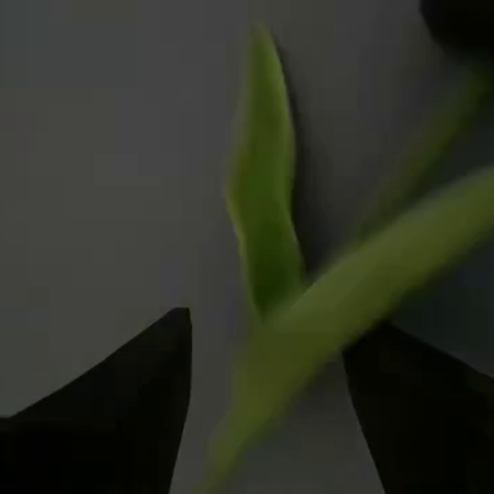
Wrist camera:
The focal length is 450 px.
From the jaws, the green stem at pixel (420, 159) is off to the right as seen in the photo.
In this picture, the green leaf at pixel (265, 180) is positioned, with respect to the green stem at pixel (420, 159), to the left.
